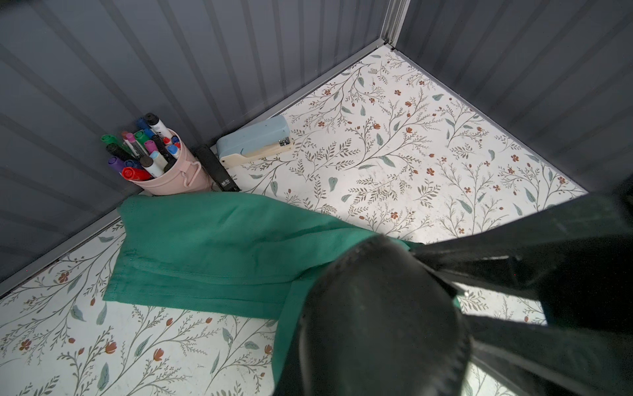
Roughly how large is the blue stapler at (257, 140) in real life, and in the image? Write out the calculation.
Real size: about 14.2 cm
Opposite edges: (217, 153), (289, 130)
Size in pixels = sqrt((289 - 217)^2 + (153 - 130)^2) = 76 px
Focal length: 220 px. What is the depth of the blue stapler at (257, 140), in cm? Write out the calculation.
Depth = focal length * real size / size in pixels = 220 * 14.2 / 76 = 41.1 cm
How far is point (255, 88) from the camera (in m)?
0.48
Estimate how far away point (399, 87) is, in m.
0.56
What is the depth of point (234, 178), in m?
0.45
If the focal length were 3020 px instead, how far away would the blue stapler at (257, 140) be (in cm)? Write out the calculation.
Depth = focal length * real size / size in pixels = 3020 * 14.2 / 76 = 564.3 cm
